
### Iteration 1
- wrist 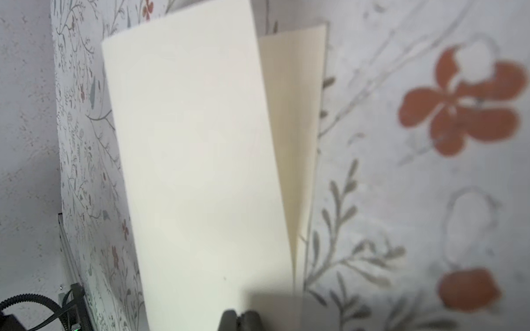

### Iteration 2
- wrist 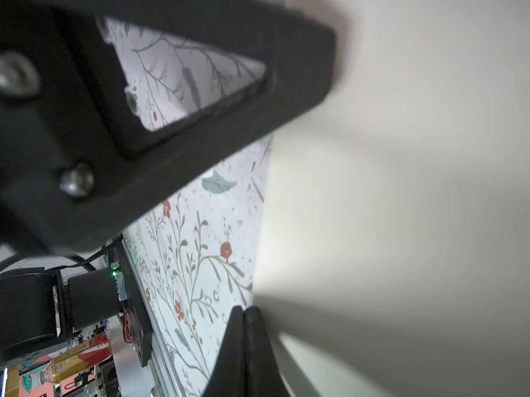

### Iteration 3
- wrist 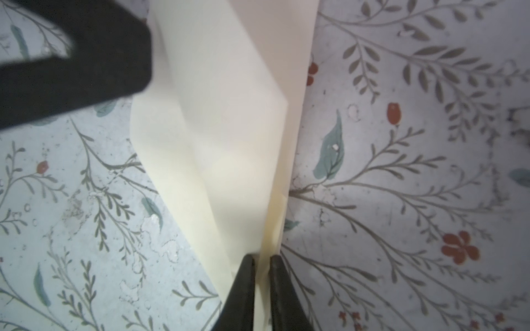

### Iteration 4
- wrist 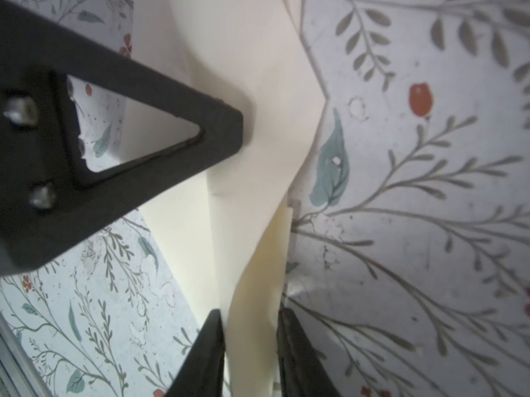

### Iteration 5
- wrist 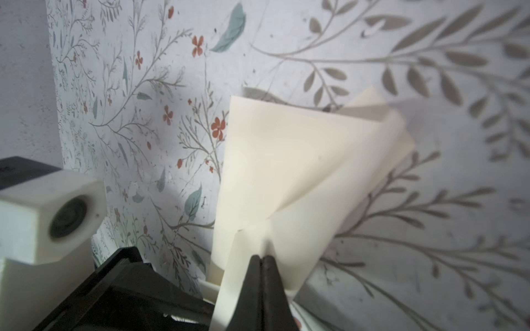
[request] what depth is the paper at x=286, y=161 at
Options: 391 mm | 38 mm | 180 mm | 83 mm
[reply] 83 mm
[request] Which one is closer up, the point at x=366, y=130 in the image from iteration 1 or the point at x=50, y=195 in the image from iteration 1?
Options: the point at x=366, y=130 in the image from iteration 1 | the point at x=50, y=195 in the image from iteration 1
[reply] the point at x=366, y=130 in the image from iteration 1
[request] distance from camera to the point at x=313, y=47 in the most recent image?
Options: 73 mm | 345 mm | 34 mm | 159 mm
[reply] 73 mm
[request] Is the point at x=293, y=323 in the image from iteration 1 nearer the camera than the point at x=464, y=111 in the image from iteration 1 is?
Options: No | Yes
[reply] No
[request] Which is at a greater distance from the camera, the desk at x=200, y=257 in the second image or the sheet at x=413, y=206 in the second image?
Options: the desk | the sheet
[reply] the desk
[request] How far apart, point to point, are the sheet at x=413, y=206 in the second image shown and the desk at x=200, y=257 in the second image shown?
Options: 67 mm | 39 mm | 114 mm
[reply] 114 mm
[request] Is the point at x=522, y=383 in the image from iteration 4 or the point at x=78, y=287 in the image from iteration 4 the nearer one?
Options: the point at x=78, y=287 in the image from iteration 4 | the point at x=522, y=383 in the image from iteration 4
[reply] the point at x=522, y=383 in the image from iteration 4
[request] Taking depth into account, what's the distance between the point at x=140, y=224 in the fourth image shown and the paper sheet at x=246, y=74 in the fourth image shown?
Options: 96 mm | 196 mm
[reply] 96 mm
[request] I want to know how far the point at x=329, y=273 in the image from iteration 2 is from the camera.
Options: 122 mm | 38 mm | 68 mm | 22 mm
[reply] 68 mm
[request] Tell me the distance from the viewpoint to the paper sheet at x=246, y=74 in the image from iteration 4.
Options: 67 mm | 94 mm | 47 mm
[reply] 94 mm
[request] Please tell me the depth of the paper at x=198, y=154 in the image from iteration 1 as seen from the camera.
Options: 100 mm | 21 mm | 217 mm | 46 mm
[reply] 100 mm
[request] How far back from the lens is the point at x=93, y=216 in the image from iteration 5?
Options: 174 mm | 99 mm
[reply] 99 mm
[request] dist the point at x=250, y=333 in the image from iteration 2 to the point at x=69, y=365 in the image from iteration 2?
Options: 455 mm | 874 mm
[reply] 874 mm
